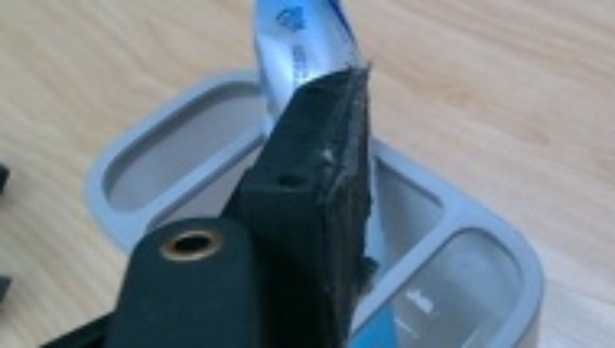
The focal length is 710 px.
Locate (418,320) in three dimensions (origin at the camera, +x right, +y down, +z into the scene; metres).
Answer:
(0.032, 0.042, 0.206)

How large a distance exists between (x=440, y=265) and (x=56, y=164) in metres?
0.282

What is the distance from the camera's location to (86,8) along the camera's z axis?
0.517 m

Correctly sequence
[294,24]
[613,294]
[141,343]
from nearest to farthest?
[141,343] < [294,24] < [613,294]

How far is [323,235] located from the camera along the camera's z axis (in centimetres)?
7.7

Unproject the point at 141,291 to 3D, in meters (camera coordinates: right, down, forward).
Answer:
(-0.014, 0.010, 0.068)

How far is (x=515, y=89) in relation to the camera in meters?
0.381

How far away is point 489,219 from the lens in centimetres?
20.2

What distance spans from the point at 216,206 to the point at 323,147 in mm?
167

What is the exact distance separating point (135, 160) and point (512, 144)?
0.192m

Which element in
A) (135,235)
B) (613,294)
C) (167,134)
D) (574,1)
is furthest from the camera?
(574,1)

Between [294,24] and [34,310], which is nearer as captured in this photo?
[294,24]

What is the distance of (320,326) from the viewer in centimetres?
8.1

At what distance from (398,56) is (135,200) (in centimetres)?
21.4

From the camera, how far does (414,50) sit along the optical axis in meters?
0.420

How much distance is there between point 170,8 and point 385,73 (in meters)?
0.169

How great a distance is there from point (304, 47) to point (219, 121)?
79 millimetres

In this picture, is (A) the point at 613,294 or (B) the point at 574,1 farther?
(B) the point at 574,1

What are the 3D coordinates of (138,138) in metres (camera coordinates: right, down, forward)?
(-0.056, -0.013, 0.257)

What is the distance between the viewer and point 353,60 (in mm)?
207

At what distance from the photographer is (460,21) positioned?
16.84 inches

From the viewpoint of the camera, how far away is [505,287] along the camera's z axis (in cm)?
19.5

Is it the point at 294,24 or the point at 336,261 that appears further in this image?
the point at 294,24
